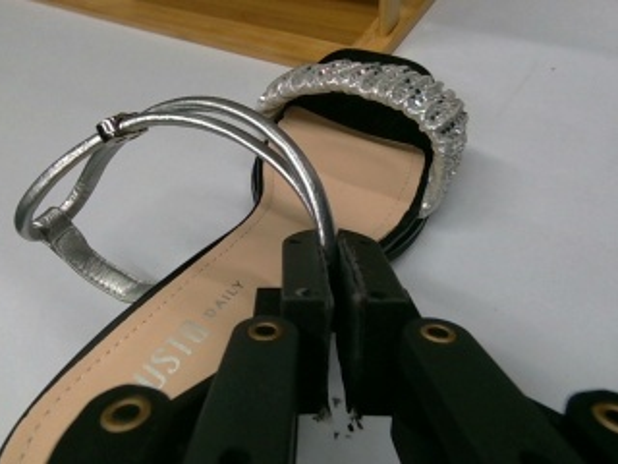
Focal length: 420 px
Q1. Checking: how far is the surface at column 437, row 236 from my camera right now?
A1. around 184 millimetres

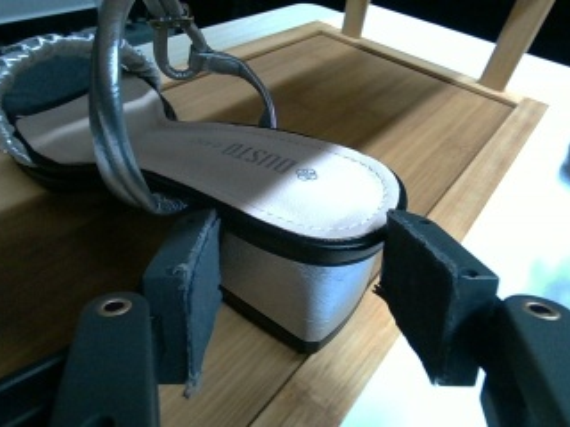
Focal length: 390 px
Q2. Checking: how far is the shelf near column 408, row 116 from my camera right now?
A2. around 286 millimetres

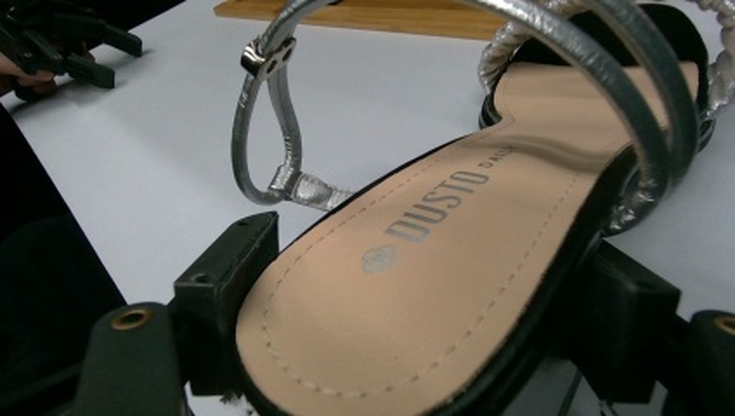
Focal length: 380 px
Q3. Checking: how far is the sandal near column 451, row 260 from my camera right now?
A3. around 71 millimetres

